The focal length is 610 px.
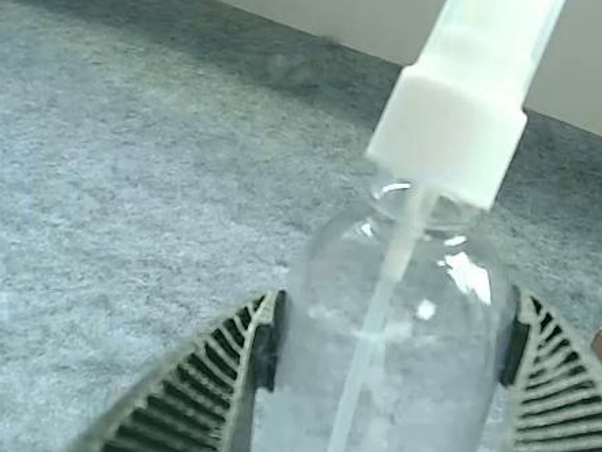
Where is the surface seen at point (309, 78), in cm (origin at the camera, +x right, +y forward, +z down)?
(0.6, 44.4, -10.8)

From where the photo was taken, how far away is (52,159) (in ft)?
1.119

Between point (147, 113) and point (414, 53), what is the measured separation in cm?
20.9

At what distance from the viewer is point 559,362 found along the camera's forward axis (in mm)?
105

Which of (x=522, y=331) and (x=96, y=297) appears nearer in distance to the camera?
(x=522, y=331)

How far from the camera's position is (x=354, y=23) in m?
0.477

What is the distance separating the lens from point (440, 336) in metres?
0.112

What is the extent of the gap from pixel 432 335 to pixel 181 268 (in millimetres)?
193

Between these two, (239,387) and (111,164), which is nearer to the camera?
(239,387)

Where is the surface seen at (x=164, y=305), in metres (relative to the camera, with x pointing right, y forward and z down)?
(-0.058, 0.271, 0.034)

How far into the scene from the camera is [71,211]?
1.018ft

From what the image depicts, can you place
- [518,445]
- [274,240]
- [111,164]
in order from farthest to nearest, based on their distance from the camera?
[111,164] → [274,240] → [518,445]

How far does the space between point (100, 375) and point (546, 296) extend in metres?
0.203

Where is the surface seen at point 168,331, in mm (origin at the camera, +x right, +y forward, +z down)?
(-54, 261, 43)

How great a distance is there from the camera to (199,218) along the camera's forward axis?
1.034ft

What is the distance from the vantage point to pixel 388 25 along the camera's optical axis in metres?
0.462

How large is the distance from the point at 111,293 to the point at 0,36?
264mm

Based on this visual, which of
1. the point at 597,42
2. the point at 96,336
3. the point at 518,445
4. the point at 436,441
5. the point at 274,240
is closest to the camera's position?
the point at 518,445

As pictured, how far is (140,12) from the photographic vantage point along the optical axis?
1.628 ft

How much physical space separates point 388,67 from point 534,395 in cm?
39.9

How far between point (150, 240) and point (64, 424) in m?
0.096

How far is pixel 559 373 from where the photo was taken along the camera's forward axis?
10.3 cm
